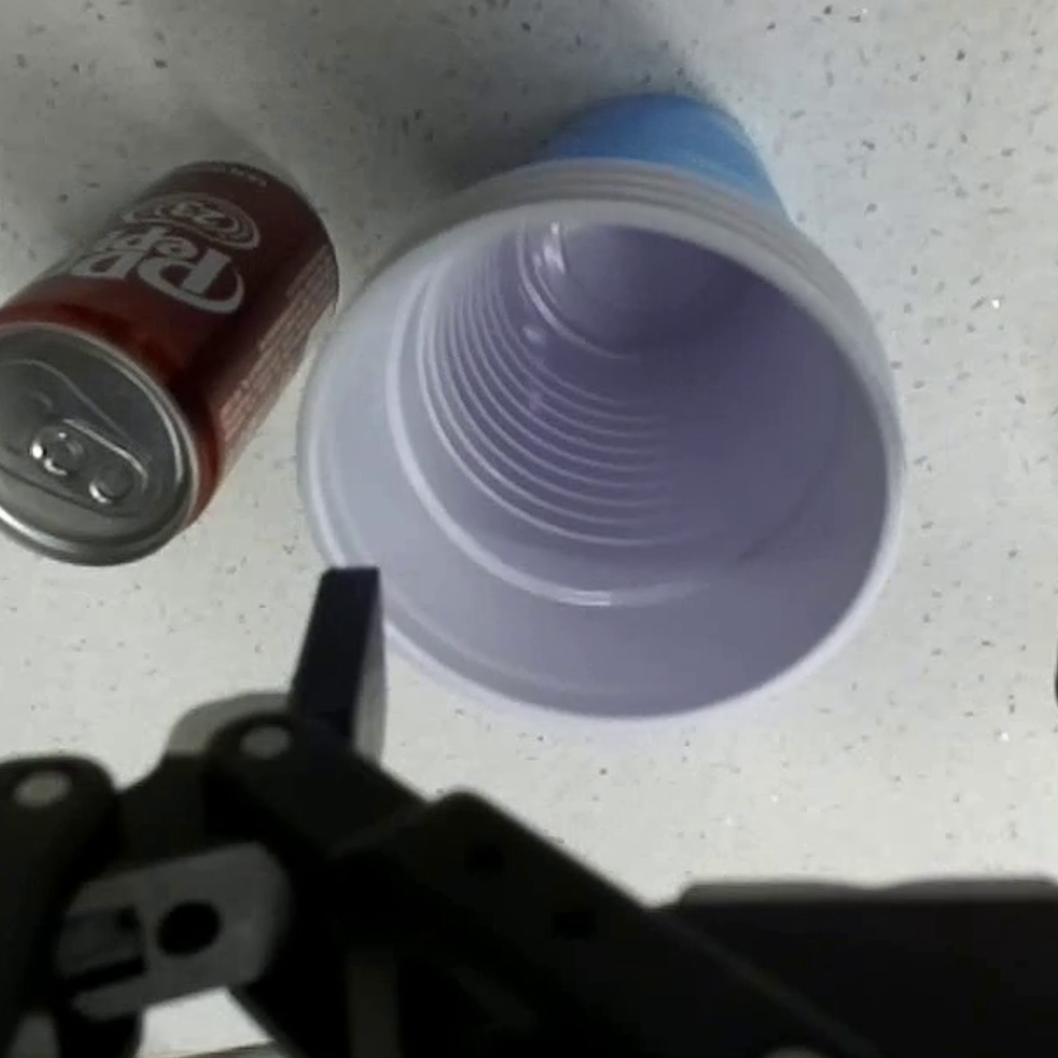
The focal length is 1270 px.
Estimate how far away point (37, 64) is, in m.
0.325
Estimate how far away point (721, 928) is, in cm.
9.2
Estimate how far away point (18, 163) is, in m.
0.340
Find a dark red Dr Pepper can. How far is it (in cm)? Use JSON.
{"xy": [179, 328], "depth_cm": 25.2}
